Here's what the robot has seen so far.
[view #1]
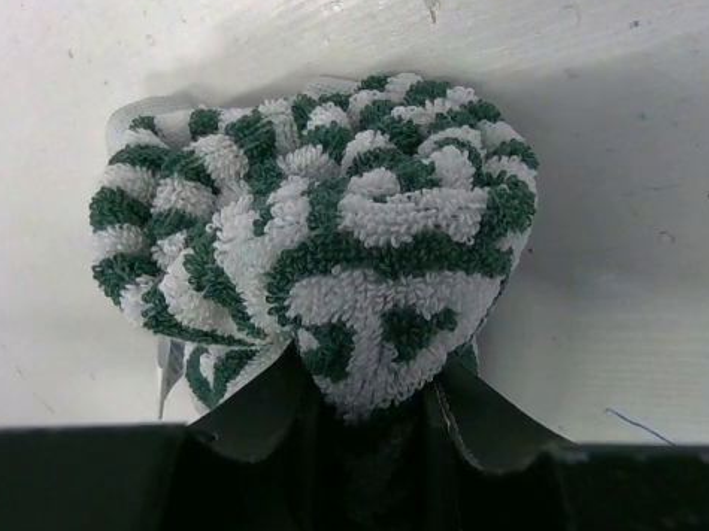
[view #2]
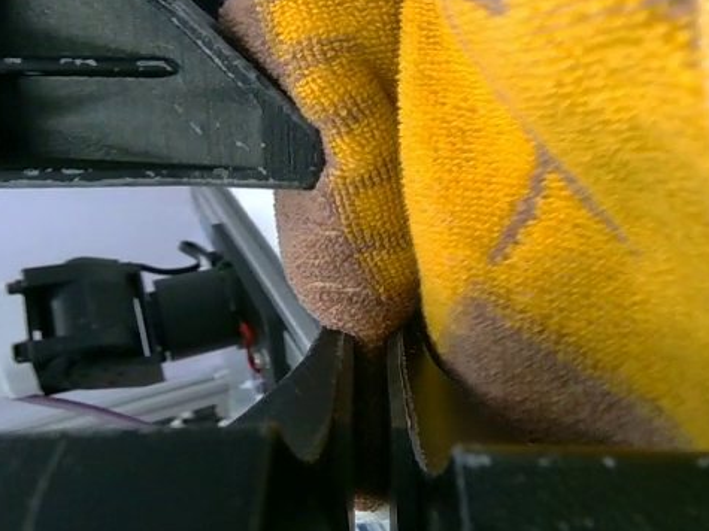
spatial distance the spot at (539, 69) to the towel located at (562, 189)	17 mm
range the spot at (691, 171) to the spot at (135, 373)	394 mm
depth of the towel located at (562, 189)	83 mm
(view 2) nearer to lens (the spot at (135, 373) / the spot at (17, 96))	the spot at (17, 96)
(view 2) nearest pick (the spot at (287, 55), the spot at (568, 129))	the spot at (568, 129)
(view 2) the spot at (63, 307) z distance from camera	386 mm
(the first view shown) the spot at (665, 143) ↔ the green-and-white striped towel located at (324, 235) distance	82 mm
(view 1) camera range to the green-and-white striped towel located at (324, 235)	95 mm
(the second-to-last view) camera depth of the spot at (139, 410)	344 mm
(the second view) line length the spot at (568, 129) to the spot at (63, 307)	379 mm
